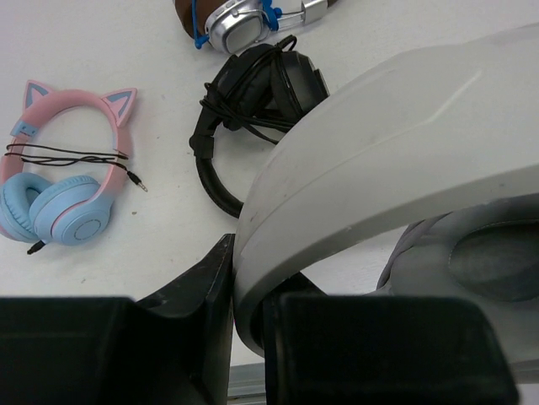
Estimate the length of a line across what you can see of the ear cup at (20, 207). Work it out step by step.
Actual size ≈ 8.2 cm
Endpoints: (13, 238), (29, 173)
Apparent size = sqrt((29 - 13)^2 + (238 - 173)^2) = 67 px
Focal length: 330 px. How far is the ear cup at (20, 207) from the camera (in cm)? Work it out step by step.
Depth = focal length * actual size / apparent size = 330 * 8.2 / 67 = 40.4 cm
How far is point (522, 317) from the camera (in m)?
0.13
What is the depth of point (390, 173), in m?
0.06
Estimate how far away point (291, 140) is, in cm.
9.4
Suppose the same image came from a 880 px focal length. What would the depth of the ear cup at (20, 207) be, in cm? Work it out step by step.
Depth = focal length * actual size / apparent size = 880 * 8.2 / 67 = 107.7 cm
